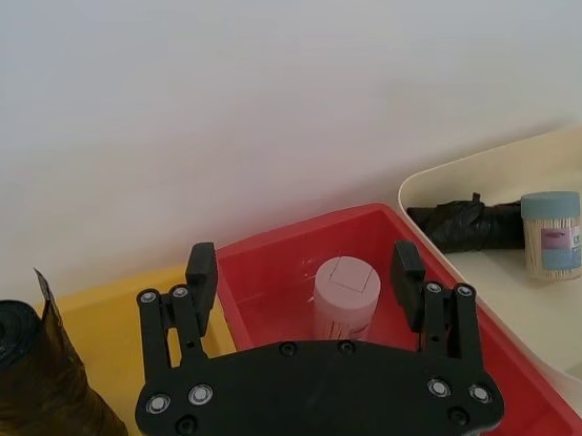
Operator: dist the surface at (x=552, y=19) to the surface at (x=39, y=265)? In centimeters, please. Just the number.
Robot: 54.1
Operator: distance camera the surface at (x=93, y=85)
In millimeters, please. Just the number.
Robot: 284
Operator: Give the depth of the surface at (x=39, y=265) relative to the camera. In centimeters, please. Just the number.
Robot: 35.3
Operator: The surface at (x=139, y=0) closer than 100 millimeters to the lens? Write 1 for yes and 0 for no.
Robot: 0
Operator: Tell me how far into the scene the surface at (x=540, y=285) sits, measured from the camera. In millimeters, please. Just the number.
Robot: 422
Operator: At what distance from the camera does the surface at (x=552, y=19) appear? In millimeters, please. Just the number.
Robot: 414
